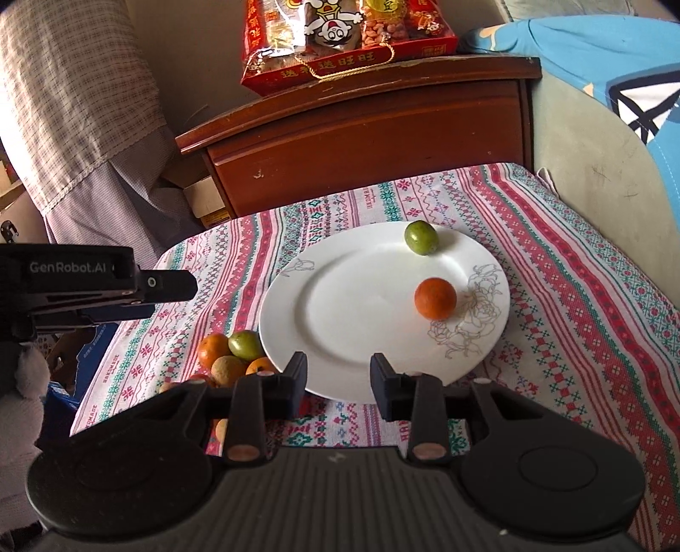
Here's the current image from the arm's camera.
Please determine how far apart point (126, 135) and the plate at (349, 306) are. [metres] 0.560 meters
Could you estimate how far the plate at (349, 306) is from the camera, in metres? 0.263 meters
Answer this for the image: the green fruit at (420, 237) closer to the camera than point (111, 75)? yes
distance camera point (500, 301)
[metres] 0.212 meters
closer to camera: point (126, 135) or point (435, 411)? point (435, 411)
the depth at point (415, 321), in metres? 0.233 meters
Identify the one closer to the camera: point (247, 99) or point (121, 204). point (121, 204)
